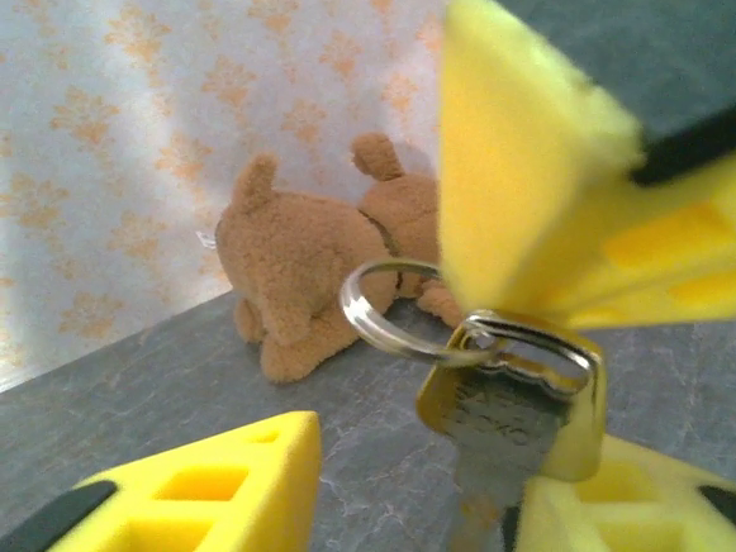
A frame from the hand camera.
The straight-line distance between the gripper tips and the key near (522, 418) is 33mm.
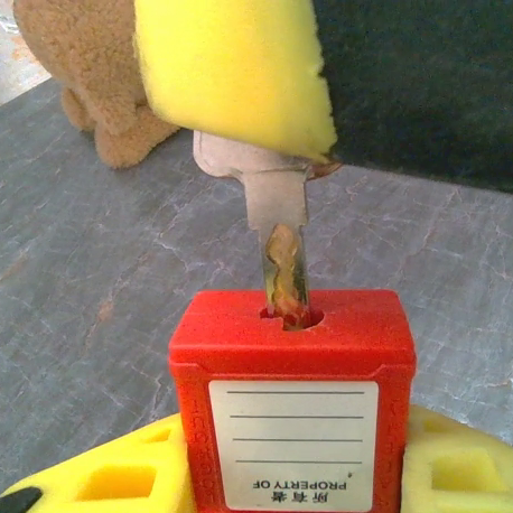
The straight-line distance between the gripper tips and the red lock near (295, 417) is 25mm.
